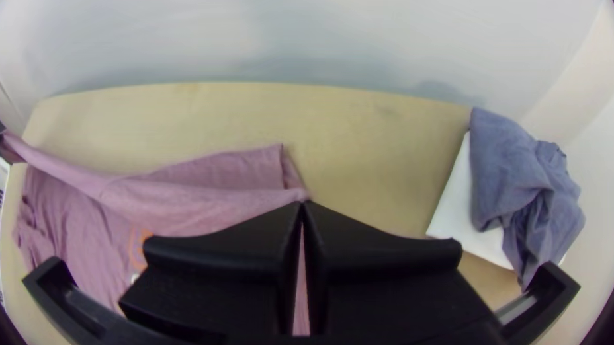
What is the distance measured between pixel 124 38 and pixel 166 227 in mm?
313

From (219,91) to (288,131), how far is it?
124 mm

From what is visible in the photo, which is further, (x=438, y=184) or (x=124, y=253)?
(x=438, y=184)

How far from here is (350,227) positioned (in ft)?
0.22

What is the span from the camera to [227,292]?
3.7cm

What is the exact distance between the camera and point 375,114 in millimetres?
303

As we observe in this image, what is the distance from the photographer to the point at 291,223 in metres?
0.07

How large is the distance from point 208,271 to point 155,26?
0.37 meters

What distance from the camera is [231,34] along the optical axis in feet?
0.89

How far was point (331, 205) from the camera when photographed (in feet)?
0.81

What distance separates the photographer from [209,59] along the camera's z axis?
30.6 centimetres

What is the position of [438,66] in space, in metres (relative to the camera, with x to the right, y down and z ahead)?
(0.245, -0.187, 0.332)

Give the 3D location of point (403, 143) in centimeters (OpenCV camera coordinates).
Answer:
(13.1, -3.8, 28.8)

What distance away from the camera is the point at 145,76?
1.025 ft

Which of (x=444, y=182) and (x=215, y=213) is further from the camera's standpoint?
(x=444, y=182)

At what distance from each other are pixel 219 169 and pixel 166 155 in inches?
3.13

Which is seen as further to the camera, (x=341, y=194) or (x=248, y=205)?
(x=341, y=194)

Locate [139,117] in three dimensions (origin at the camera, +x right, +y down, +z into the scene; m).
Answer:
(-0.254, -0.076, 0.267)

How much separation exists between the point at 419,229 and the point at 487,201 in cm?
9.0

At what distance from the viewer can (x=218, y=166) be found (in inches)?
9.80

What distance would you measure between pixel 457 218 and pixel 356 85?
28.1 cm
